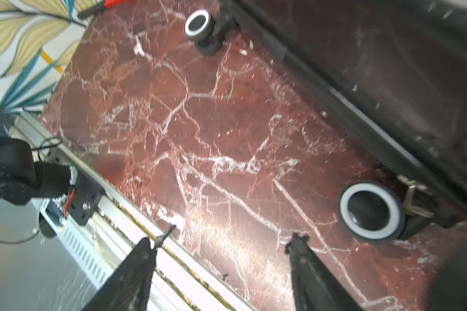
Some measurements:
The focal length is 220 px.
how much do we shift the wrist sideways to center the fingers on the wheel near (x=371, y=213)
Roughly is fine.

Around 14 centimeters to the right.

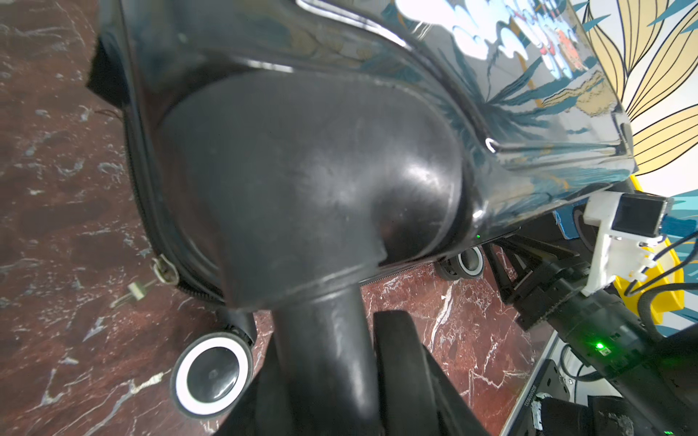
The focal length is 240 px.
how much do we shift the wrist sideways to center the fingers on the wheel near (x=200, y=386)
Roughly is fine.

Around 11 centimeters to the left.

